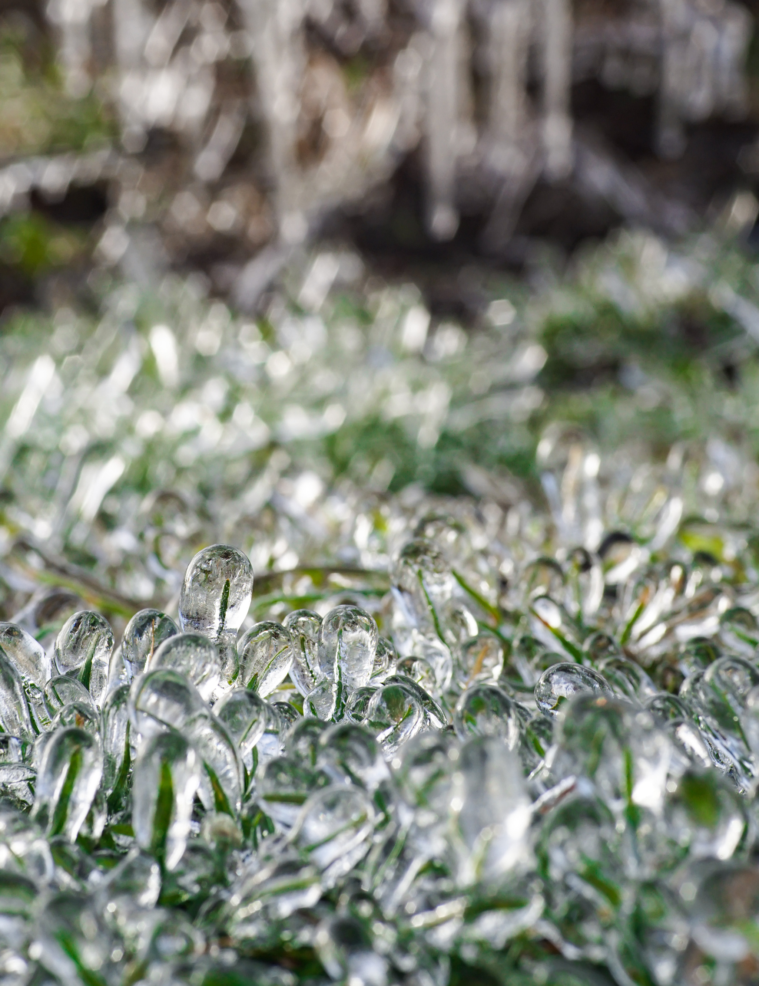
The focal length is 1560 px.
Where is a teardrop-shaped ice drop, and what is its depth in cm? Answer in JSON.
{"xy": [164, 796], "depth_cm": 30.2}
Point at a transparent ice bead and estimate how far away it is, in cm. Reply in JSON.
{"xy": [489, 811], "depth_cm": 27.1}
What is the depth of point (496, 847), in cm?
27.2
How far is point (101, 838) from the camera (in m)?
0.332
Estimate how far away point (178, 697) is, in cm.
31.7
